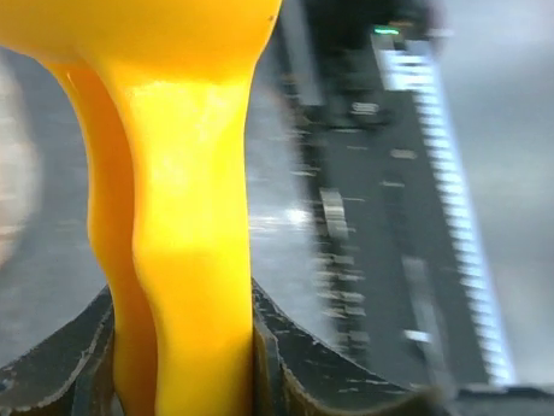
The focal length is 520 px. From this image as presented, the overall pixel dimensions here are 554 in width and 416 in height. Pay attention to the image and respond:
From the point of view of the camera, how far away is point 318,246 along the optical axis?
1.506ft

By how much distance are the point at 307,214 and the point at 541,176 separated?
237 mm

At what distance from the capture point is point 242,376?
78mm

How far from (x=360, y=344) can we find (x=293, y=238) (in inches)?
4.12

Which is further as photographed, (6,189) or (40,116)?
(40,116)

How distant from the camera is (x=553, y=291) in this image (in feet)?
1.684

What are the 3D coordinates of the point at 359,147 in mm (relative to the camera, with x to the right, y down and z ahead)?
(71, -54, 489)

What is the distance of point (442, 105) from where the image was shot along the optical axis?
1.724 ft

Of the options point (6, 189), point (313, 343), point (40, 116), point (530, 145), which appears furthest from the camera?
point (530, 145)

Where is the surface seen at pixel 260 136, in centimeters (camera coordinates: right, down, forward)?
(-1.6, -6.3, 46.6)

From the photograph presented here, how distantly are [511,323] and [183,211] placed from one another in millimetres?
475

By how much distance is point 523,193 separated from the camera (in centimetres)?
52.8

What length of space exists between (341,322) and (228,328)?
37.4 centimetres

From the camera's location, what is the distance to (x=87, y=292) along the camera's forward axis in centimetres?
39.0

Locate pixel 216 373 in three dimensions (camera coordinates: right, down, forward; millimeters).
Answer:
(-10, 25, 79)

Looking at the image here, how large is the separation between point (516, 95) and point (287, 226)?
27.3 centimetres

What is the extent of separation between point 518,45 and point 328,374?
1.879 ft

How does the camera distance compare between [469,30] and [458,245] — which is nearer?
[458,245]

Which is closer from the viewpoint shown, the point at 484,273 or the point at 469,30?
the point at 484,273

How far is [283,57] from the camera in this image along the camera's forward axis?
0.494 meters

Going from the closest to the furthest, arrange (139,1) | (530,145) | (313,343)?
(139,1)
(313,343)
(530,145)

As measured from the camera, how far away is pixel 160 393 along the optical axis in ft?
0.223

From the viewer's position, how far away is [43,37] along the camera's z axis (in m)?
0.078
